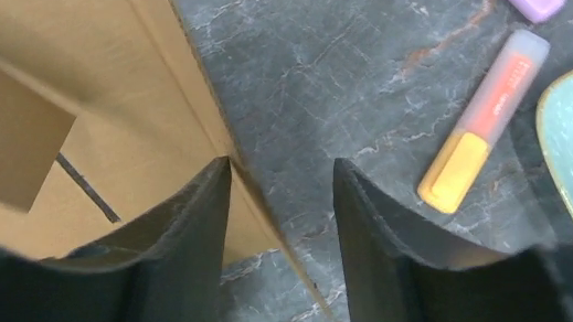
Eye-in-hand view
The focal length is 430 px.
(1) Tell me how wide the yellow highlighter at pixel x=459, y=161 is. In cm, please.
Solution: It's about 2.3cm across.
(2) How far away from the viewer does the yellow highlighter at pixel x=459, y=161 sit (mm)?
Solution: About 236mm.
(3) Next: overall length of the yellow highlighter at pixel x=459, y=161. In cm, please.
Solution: Around 11.7cm long.
